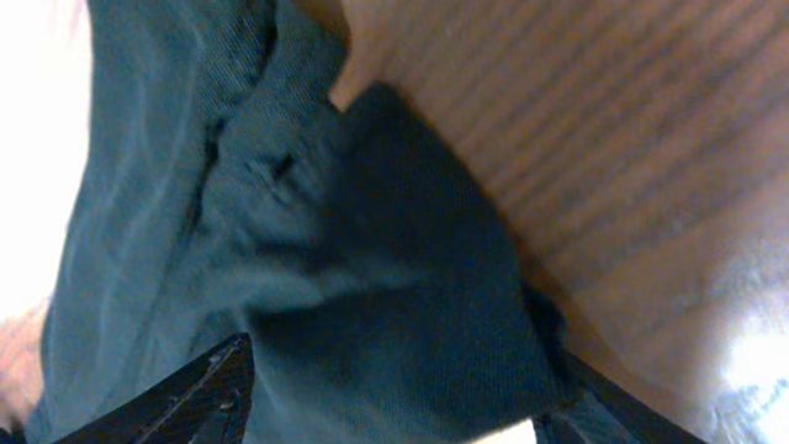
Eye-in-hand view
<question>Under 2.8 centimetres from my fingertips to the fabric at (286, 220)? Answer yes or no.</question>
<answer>no</answer>
